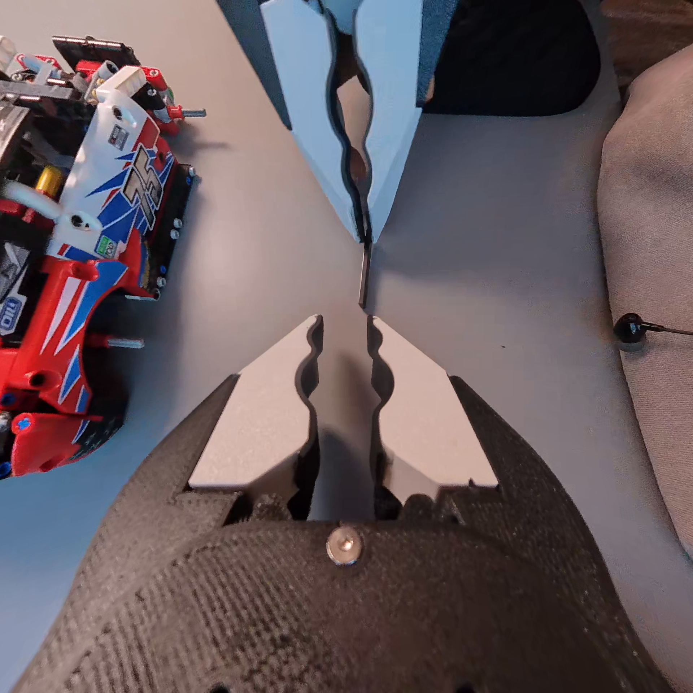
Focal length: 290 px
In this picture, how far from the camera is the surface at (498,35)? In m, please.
Roughly 0.212 m.
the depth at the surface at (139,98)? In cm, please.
That's 18.0 cm.
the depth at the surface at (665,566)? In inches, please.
5.7 in or so.
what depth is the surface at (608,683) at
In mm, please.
Maybe 37 mm.
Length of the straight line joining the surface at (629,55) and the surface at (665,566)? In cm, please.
Roughly 217.0 cm in a straight line.
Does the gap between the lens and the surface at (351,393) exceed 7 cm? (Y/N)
Y
